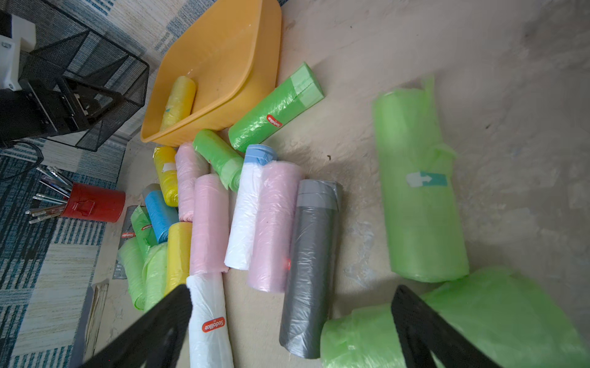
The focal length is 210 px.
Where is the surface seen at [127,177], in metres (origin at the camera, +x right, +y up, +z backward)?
(-0.532, 0.015, -0.669)

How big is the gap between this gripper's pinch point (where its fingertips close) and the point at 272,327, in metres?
0.182

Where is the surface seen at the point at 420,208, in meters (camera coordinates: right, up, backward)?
(0.092, -0.017, -0.147)

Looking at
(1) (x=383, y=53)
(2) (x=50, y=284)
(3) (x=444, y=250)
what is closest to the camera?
(3) (x=444, y=250)

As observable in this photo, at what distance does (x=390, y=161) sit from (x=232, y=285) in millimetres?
255

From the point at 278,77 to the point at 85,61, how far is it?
1.850 ft

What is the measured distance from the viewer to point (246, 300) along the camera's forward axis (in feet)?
0.890

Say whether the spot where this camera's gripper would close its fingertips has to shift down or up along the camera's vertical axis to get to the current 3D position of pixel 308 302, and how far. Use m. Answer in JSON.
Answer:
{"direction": "down", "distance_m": 0.050}

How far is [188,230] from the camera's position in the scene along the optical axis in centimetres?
34.1

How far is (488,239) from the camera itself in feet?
0.514

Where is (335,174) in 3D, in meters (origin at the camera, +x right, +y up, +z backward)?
(0.052, 0.009, -0.245)

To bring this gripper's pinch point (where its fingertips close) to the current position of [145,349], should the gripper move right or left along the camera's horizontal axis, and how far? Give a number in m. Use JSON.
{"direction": "left", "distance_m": 0.048}

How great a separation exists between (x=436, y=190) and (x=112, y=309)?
68.5cm

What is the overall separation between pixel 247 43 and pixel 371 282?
467mm

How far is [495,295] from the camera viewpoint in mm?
119

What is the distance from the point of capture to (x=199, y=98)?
1.627ft

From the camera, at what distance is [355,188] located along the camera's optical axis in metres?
0.227

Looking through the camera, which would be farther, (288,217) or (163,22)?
(163,22)

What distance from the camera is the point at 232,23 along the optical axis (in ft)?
1.408

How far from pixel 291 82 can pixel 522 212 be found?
0.814ft

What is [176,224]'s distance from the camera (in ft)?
1.120

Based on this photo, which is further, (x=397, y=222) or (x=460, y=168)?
(x=460, y=168)

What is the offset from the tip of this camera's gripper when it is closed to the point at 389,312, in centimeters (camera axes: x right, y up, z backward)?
(6.8, -3.5, -5.1)

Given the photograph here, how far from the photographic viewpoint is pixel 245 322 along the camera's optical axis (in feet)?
0.865

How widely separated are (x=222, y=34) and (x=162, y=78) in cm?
19.3

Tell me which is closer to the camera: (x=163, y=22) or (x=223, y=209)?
(x=223, y=209)

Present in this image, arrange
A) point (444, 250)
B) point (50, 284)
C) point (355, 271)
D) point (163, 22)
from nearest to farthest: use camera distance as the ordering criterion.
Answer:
point (444, 250) < point (355, 271) < point (163, 22) < point (50, 284)
